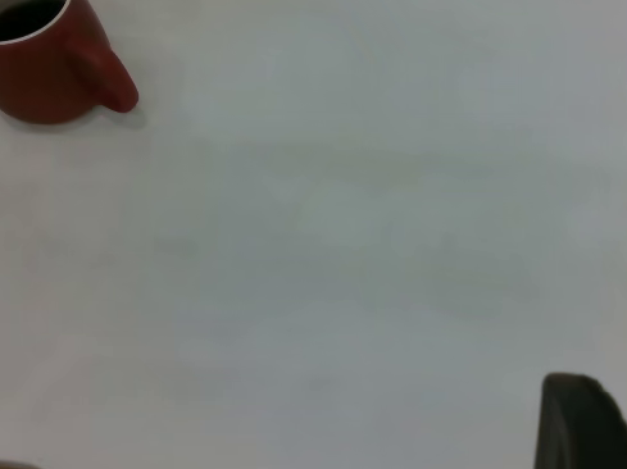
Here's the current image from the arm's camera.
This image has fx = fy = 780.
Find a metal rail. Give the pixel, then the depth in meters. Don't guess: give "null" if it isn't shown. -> null
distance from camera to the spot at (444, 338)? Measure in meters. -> 0.50 m
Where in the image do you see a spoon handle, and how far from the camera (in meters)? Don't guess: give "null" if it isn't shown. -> null
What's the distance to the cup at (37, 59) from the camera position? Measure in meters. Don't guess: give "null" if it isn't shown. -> 0.52 m
